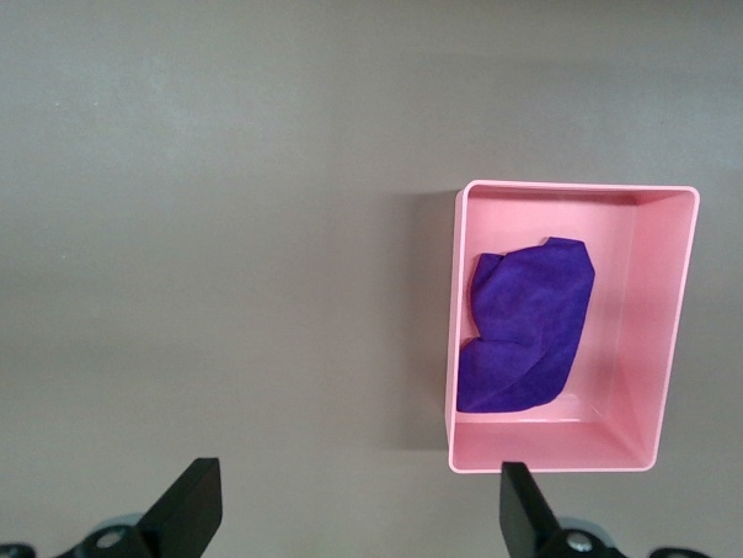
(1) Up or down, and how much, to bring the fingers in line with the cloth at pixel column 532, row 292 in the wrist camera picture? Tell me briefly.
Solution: Roughly 0.7 inches up.
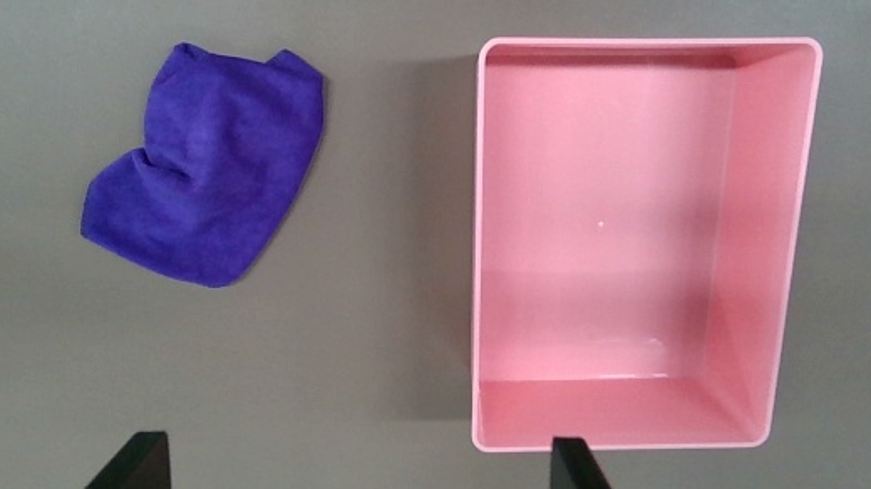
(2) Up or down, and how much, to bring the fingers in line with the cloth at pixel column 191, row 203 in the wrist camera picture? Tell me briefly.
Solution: Roughly 1.0 inches up.
